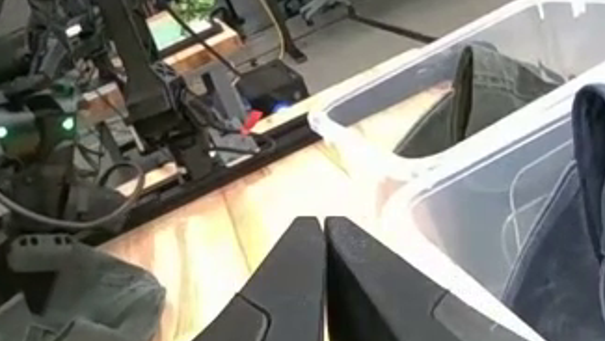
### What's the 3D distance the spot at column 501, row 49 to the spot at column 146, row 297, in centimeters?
about 40.6 cm

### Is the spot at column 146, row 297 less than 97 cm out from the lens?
yes

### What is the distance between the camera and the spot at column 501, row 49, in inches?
about 21.7 in

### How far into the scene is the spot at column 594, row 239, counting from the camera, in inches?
about 12.7 in

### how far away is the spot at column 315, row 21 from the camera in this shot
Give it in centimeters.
about 484.8 cm

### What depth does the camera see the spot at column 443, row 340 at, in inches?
about 2.5 in

